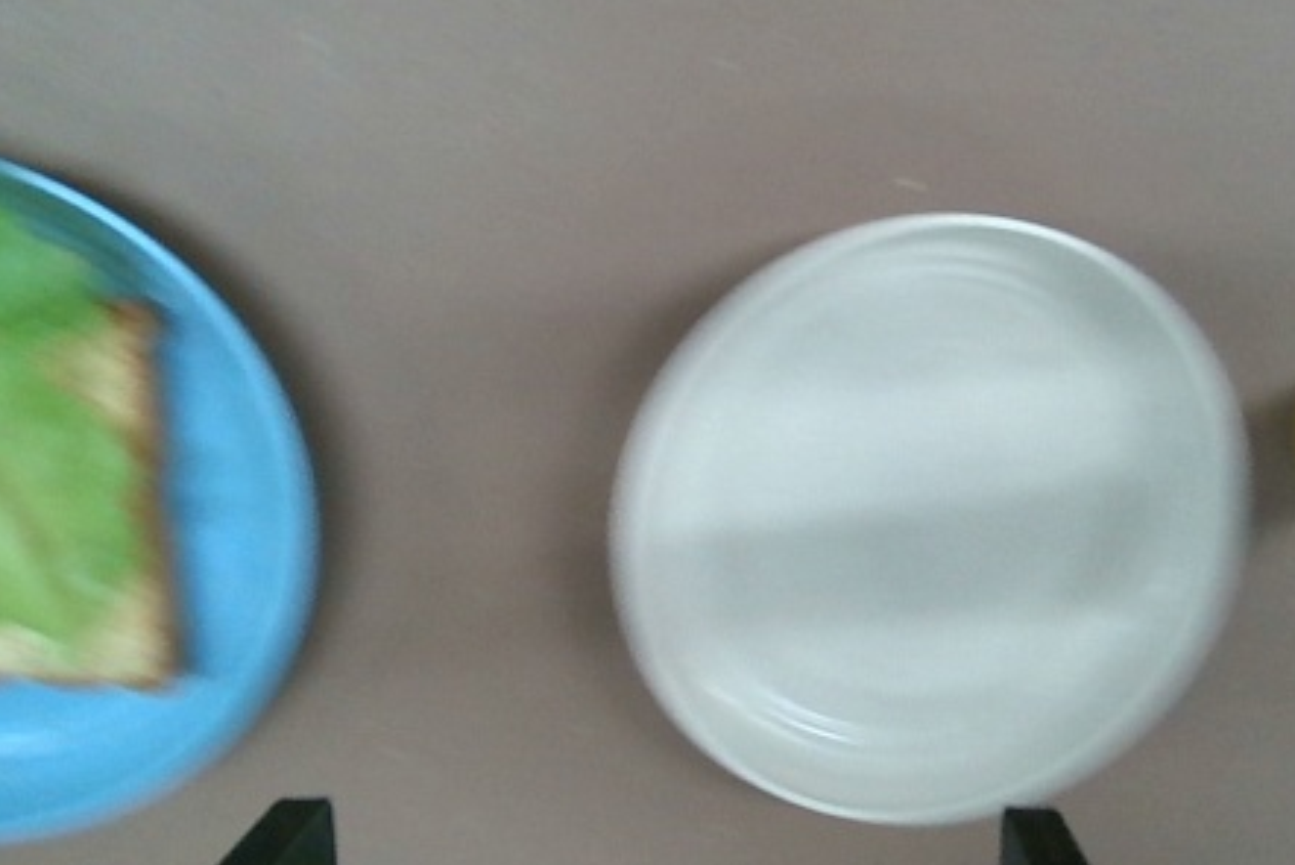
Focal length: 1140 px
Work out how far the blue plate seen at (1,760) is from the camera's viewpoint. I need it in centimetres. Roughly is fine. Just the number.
33
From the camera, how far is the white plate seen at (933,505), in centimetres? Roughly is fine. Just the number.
36
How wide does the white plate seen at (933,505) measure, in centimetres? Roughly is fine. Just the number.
20
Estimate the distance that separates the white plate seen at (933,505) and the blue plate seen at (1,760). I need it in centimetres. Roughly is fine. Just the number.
29
